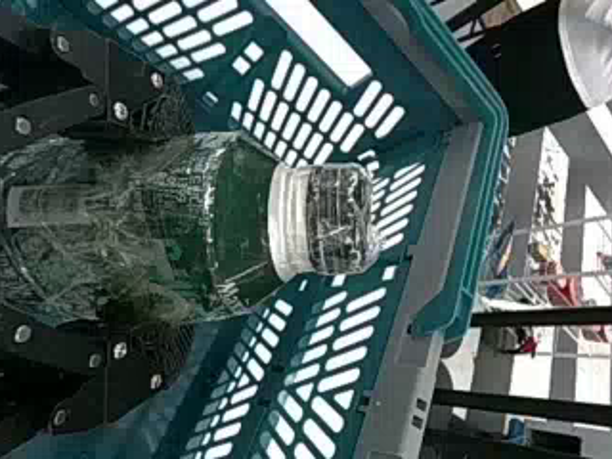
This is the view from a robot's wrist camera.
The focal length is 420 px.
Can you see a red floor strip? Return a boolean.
False
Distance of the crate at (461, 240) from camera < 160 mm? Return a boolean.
False
